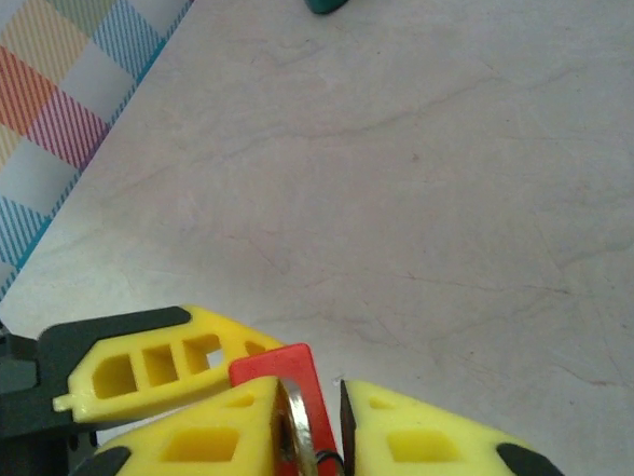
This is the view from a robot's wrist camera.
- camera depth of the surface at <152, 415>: 4.6 in.
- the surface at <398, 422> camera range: 2.8 in.
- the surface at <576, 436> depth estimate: 9.1 in.
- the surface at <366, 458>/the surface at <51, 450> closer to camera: The surface at <366, 458>.
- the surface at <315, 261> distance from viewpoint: 14.1 in.
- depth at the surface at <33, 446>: 4.3 in.
